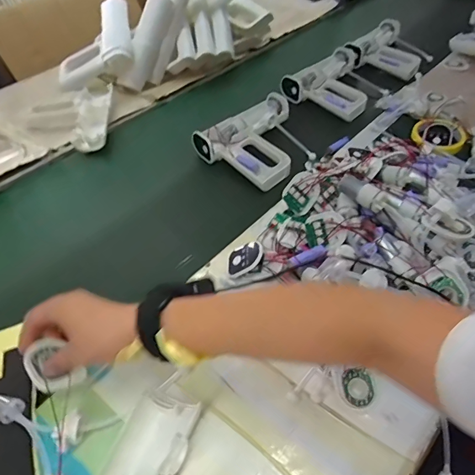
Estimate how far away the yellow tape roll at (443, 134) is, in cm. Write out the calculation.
Edge pixels: (412, 127), (466, 142)
Physical span ≈ 10.2 cm
Span in the image = √((466 − 412)² + (142 − 127)²) = 56 px
Focal length ≈ 390 px
Depth = focal length × physical span / span in the image = 390 × 10.2 / 56 = 71.0 cm
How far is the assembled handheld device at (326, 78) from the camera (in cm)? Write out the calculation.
Edge pixels: (282, 93), (356, 54)
Physical span ≈ 19.4 cm
Span in the image = √((356 − 282)² + (93 − 54)²) = 84 px
Depth = focal length × physical span / span in the image = 390 × 19.4 / 84 = 90.1 cm
